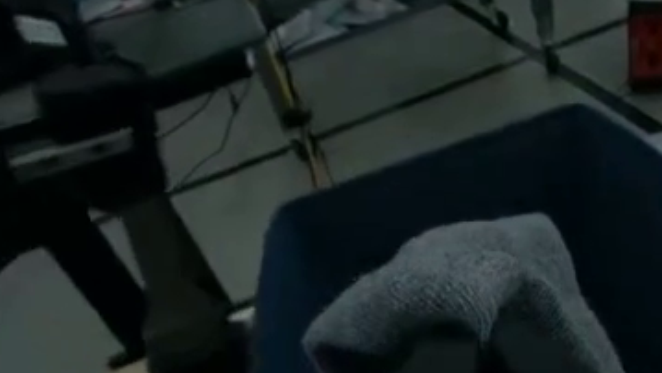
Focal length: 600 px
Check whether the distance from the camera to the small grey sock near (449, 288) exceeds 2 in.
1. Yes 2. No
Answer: 1.
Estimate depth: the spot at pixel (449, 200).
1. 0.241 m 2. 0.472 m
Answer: 2.
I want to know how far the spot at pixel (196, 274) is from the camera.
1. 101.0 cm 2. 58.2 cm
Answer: 2.
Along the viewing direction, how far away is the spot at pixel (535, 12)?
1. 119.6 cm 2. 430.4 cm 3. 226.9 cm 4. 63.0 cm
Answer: 3.
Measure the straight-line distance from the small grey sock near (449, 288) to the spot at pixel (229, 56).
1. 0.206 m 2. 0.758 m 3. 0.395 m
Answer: 2.
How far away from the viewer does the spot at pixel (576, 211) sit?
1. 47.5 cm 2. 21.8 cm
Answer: 1.
